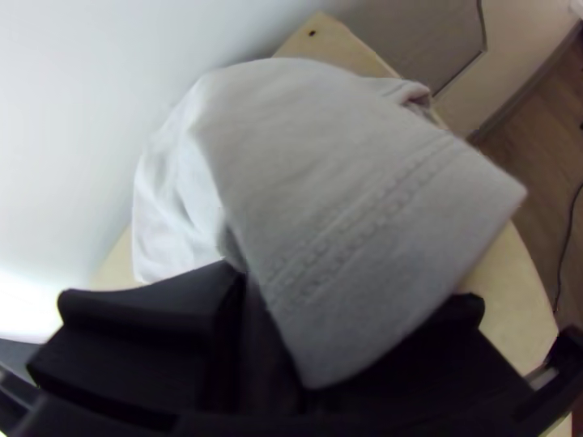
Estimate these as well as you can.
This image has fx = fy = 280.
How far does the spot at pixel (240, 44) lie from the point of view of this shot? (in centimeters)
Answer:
The camera depth at the spot at pixel (240, 44) is 24.9 centimeters.
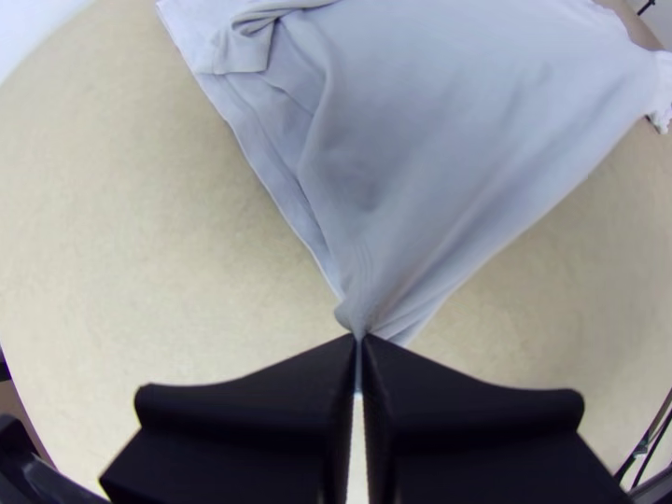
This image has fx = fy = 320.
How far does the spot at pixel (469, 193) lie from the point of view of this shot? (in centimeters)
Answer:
The camera depth at the spot at pixel (469, 193) is 18.5 centimeters.
